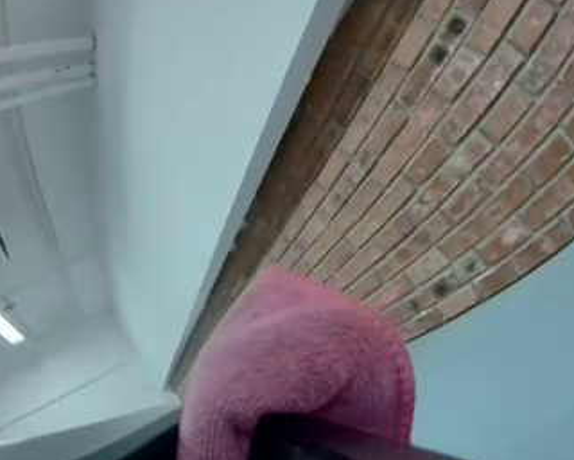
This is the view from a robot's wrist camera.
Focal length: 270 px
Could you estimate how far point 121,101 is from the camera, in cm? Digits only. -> 119.9
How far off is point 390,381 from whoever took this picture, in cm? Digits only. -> 9.5
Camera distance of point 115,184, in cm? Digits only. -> 162.9
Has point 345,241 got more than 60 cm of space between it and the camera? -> Yep
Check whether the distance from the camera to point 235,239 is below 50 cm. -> Nope
